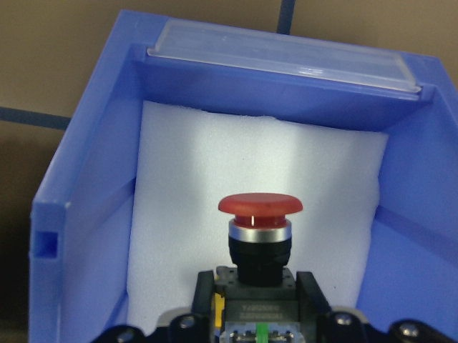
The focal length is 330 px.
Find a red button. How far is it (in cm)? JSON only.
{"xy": [256, 210], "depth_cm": 15.1}
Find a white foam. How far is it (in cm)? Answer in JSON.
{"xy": [199, 156], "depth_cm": 22.6}
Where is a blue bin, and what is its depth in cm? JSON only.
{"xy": [215, 68], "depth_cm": 18.4}
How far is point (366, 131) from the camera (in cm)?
23.2
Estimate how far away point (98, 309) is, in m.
0.176
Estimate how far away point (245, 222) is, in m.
0.155
